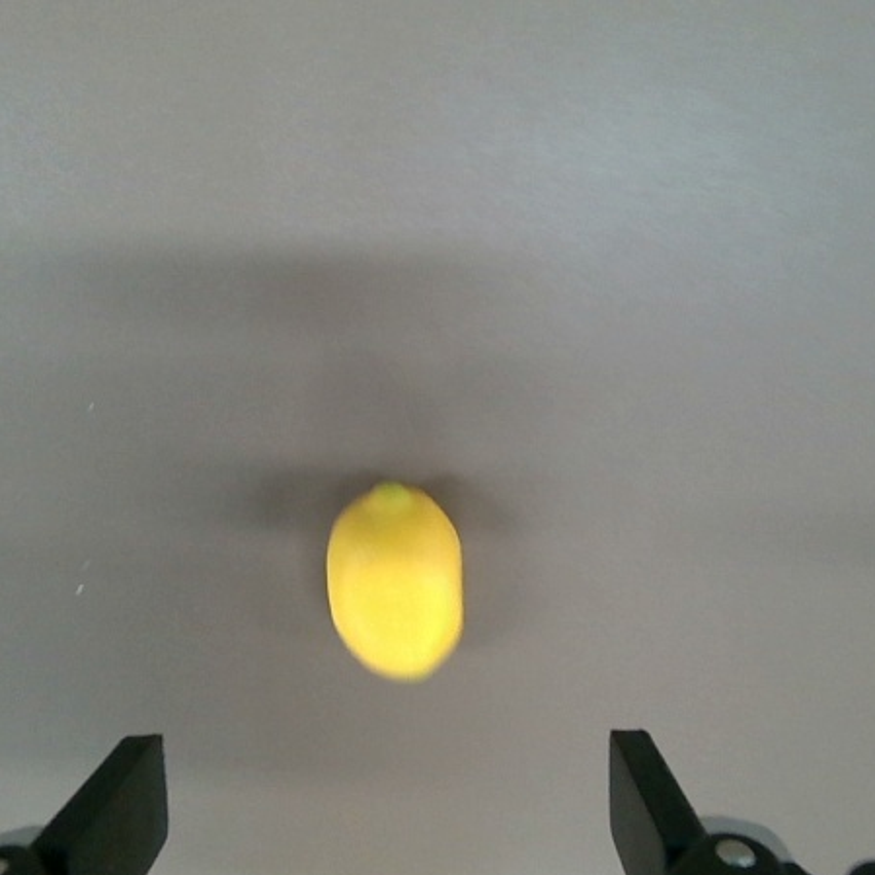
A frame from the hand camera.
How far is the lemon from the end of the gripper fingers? 16 cm.
